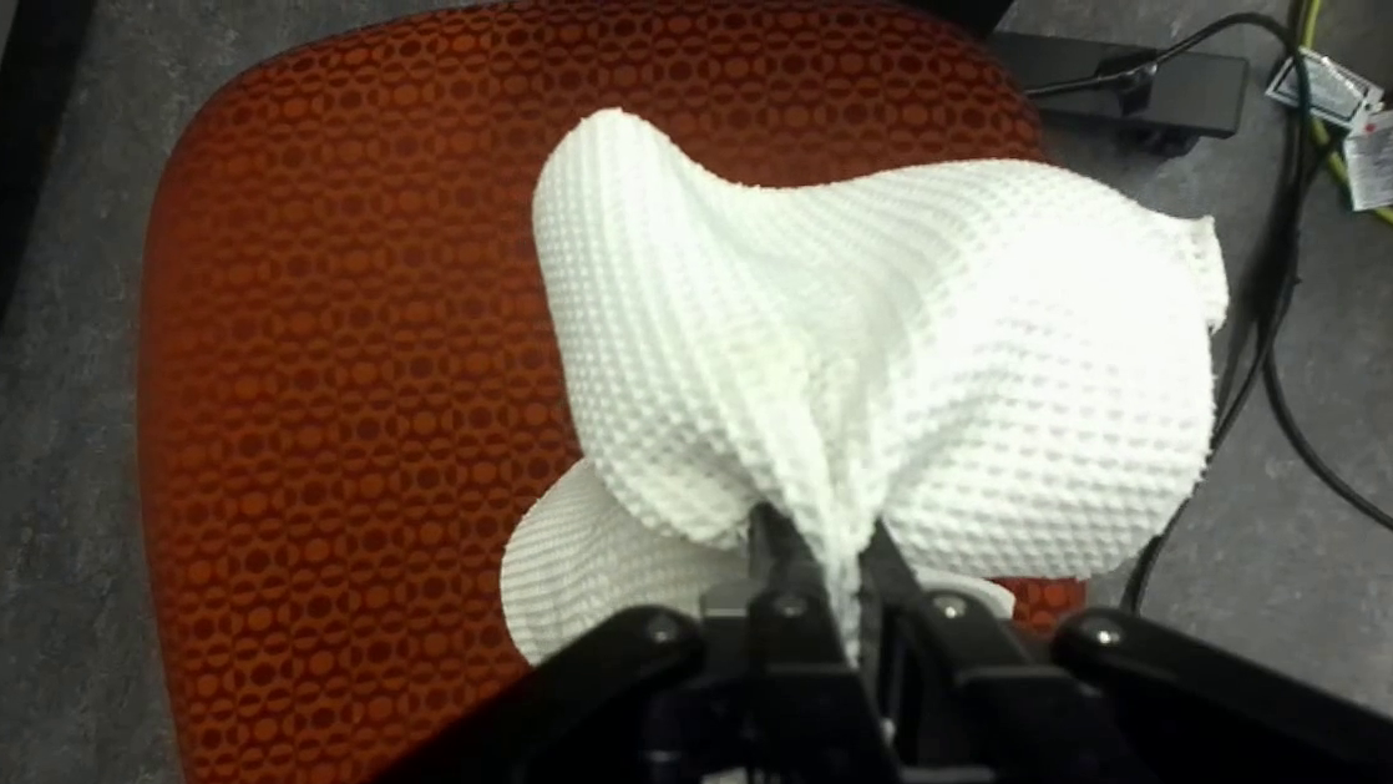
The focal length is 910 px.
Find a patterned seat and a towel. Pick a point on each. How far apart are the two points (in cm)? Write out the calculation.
Patterned seat: pixel (343, 373), depth ≈ 46.9 cm
Towel: pixel (1002, 350), depth ≈ 15.4 cm
Difference across the image ≈ 21.6 cm
Depth difference = 46.9 - 15.4 = 31.5 cm
Total distance = √(difference across the image² + depth difference²) = √(21.6² + 31.5²) = 38.2 cm
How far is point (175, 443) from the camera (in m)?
0.466
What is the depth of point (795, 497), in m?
0.148
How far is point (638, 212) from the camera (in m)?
0.178
